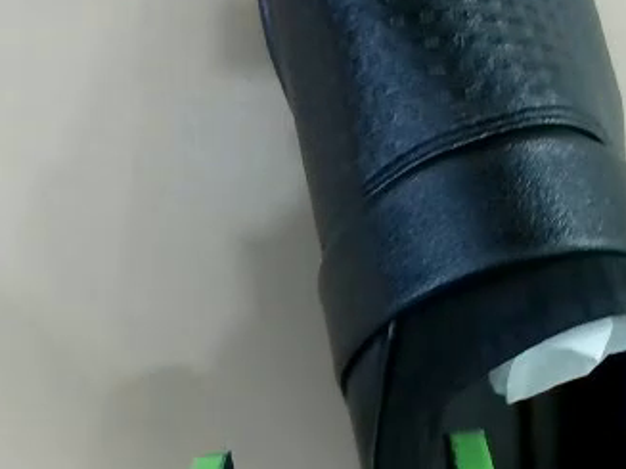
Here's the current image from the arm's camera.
Q1. what is distance of the white paper stuffing near column 567, row 366 to the camera
I need it in centimetres. Return JSON.
A1. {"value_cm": 12.0}

Q2. How distant is the white paper stuffing near column 567, row 366 from the shoe near column 462, row 66? I need it in centimetres. Return JSON.
A2. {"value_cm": 5.9}

Q3. Say the depth of the point at column 548, row 362. I need it in centimetres. Return JSON.
A3. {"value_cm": 11.9}

Q4. the shoe near column 462, row 66 or the point at column 169, row 4 nearer to camera
Return JSON.
A4. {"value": "shoe near column 462, row 66"}

Q5. Ranking the point at column 313, row 247 and the point at column 408, row 299 by distance from the camera, which comes out farther? Return JSON.
A5. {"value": "point at column 313, row 247"}

Q6. What's the z-distance of the point at column 146, row 341 from the camera? I need it in centimetres. Return JSON.
A6. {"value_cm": 20.2}

